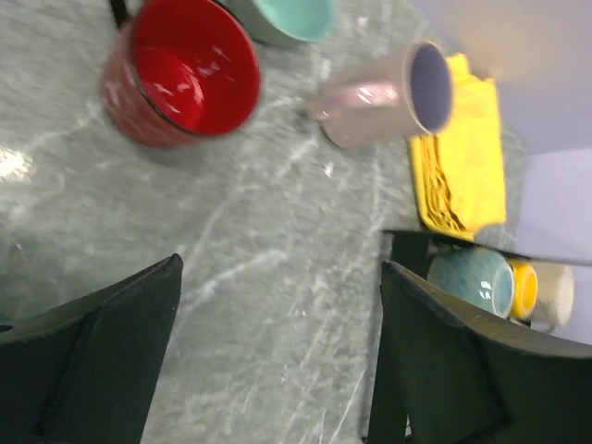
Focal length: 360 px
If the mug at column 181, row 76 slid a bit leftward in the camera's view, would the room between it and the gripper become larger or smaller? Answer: larger
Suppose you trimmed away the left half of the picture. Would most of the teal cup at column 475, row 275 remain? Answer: yes
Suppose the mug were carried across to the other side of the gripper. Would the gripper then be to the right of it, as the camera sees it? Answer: no
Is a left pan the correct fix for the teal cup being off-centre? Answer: no
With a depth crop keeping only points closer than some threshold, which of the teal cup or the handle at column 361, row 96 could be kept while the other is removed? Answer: the handle
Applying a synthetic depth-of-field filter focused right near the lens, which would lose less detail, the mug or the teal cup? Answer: the mug
